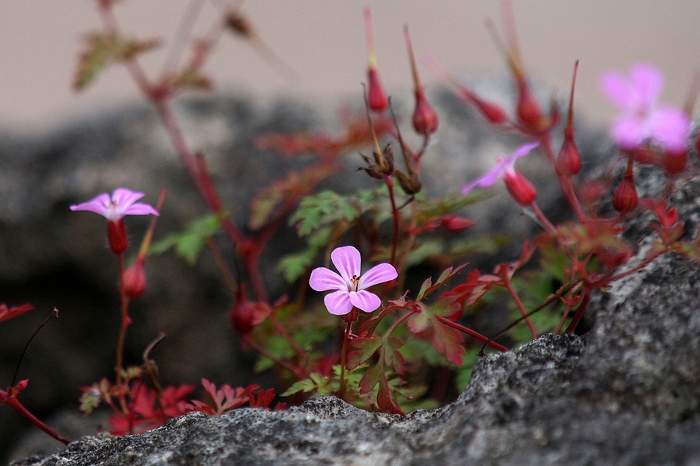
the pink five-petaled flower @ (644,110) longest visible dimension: 1.4 centimetres
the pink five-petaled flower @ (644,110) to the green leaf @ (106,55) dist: 12.3 centimetres
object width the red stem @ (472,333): 0.1 centimetres
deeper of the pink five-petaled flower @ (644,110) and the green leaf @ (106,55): The green leaf
